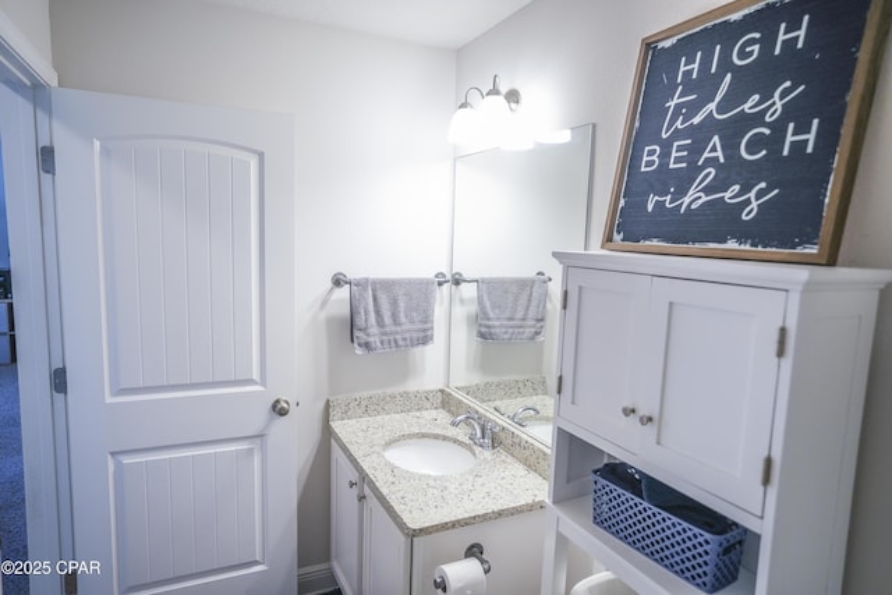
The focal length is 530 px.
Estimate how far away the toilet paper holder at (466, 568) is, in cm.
148.3
